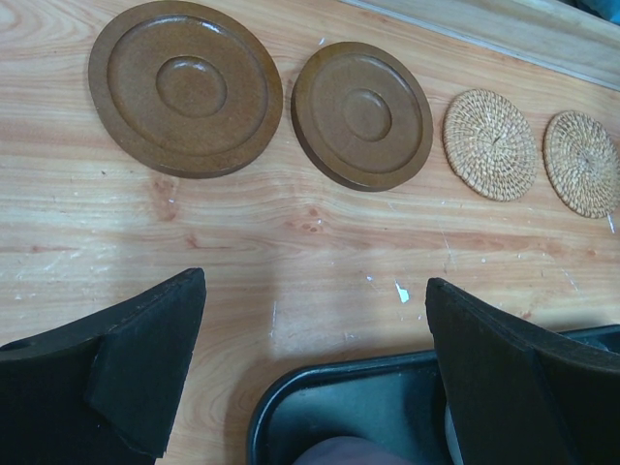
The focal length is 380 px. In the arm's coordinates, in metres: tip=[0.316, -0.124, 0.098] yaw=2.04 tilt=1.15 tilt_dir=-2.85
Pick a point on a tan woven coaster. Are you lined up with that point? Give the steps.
Tan woven coaster: at (489, 144)
Going straight down, the gripper lands at: (263, 298)
Gap right in the picture ≈ 0.180 m
Gap up in the picture ≈ 0.133 m
Picture right, in the arm's axes = (cos(yaw), sin(yaw)) = (cos(2.04), sin(2.04)) = (-0.452, 0.892)
Picture up, in the arm's axes = (-sin(yaw), cos(yaw)) = (-0.892, -0.452)
Move = gap right × picture right + gap up × picture up = 0.180 × (-0.452, 0.892) + 0.133 × (-0.892, -0.452) = (-0.200, 0.100) m
Goal = tip + move = (0.316, -0.124) + (-0.200, 0.100) = (0.116, -0.024) m
Distance to move = √((-0.200)² + 0.100²) = 0.224 m
Lined up (within 0.02 m)? 0.224 ≥ 0.02, so no
